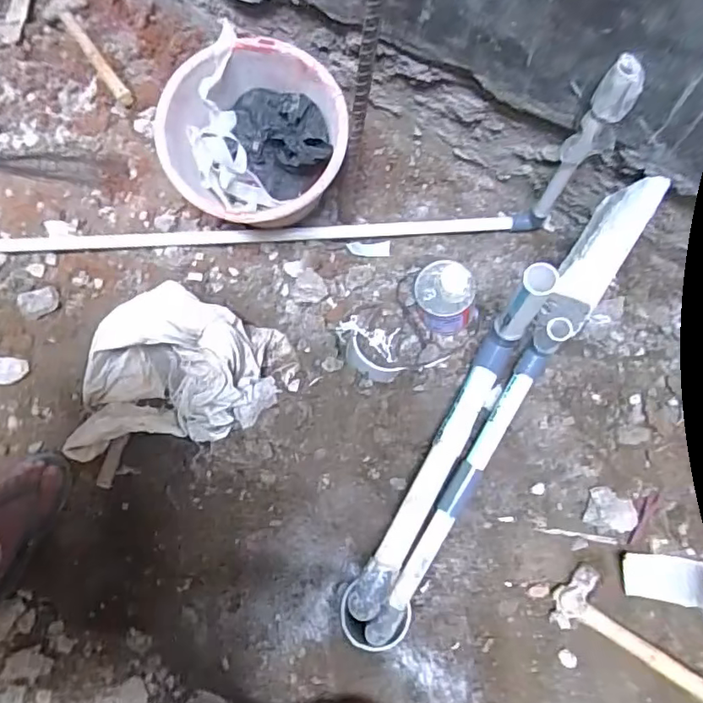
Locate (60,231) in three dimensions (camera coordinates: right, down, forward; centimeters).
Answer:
(-55.7, -22.9, 107.6)

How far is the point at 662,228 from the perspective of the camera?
0.956m

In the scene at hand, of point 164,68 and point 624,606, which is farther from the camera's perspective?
point 164,68

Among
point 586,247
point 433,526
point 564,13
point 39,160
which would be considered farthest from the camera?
point 39,160

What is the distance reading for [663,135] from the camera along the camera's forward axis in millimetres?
741

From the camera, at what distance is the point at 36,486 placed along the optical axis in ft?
3.095

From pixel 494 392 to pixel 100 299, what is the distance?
2.427ft

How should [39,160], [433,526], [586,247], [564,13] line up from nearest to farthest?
[564,13] < [586,247] < [433,526] < [39,160]

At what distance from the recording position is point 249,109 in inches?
38.23

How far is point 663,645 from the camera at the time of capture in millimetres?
907

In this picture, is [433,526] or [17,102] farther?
[17,102]

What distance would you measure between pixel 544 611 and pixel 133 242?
0.966 meters

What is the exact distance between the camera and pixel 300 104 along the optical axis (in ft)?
3.025

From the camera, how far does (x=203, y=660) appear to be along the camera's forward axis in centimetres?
91.1

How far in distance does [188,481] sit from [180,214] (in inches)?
19.68

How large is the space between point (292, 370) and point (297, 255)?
0.221 m

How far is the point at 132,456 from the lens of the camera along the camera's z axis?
0.951 metres

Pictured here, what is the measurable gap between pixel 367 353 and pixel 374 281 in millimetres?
146

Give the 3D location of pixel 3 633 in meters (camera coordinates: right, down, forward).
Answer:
(-0.567, 0.460, 0.918)

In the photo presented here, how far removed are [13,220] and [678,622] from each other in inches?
55.72

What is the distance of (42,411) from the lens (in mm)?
1018

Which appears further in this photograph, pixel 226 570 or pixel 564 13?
pixel 226 570

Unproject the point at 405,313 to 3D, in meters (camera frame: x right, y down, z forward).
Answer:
(0.096, -0.069, 1.005)
